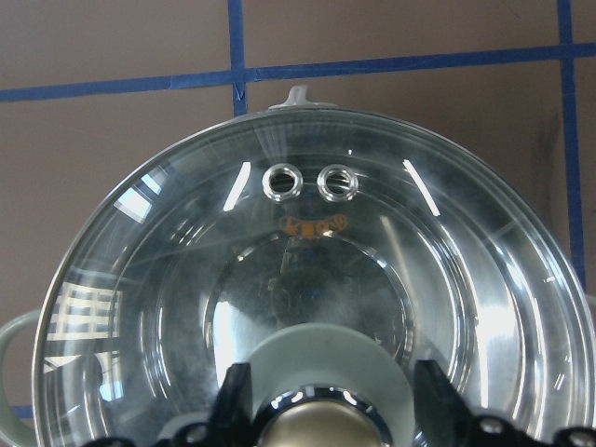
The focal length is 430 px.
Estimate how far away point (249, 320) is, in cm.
24.8
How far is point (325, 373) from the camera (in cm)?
14.2
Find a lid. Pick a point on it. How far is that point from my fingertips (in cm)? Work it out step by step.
Where the fingertips would meet: pixel (332, 382), depth ~ 16.0 cm
Lid: pixel (284, 218), depth ~ 23.9 cm
Forward = object depth - fingertip depth = 23.9 - 16.0 = 7.9 cm
Right of the fingertips ~ -2.1 cm
Down from the fingertips ~ -6.1 cm
Distance = sqrt(forward**2 + right**2 + down**2) = sqrt(7.9**2 + (-2.1)**2 + (-6.1)**2) = 10.2 cm
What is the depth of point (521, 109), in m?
0.31
